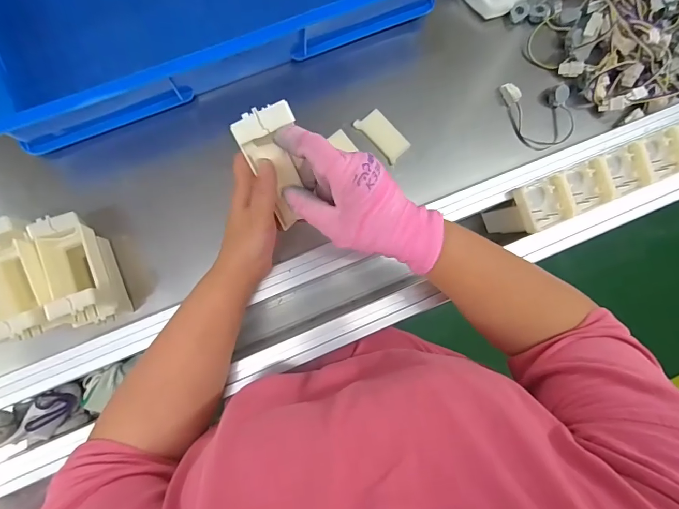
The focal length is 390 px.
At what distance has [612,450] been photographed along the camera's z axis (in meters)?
0.213

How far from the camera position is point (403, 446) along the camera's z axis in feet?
0.780

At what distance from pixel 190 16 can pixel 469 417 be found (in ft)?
2.097

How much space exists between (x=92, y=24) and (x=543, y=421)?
0.690 meters

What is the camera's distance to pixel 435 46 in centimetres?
59.5

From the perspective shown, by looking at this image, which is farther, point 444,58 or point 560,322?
point 444,58

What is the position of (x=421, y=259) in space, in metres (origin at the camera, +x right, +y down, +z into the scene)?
(0.066, 0.004, 0.319)

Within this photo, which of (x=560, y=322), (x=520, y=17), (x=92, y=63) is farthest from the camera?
(x=520, y=17)

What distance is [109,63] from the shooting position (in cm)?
53.6

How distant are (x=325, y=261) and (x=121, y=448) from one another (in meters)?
0.236

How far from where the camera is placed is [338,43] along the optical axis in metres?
0.540

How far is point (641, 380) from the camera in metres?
0.245

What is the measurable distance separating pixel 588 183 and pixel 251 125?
37.0cm

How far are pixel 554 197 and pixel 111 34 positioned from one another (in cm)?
61.1

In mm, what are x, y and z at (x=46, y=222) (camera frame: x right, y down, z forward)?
(-329, -36, 442)

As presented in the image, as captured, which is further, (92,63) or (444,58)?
(444,58)

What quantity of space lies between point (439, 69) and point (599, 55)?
252 mm

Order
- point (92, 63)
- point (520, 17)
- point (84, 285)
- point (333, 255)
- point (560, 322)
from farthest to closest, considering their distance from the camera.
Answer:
point (520, 17)
point (92, 63)
point (84, 285)
point (333, 255)
point (560, 322)

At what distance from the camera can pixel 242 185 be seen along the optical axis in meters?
0.338

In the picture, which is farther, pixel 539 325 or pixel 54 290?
pixel 54 290

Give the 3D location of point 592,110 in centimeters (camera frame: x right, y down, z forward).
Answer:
(38.6, -21.9, 60.1)

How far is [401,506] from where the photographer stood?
0.211m

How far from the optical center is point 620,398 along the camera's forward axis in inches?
9.49
